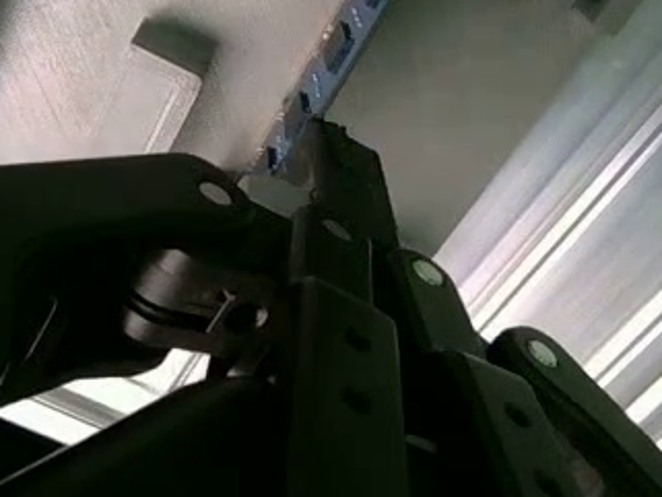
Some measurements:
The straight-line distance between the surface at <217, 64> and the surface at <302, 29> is 2 centimeters.
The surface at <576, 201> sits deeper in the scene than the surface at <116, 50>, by 3 centimeters.
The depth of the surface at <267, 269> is 12 centimeters.
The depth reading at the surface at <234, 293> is 12 centimeters.
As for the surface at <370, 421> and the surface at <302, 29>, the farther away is the surface at <302, 29>.
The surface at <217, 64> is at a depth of 18 centimeters.
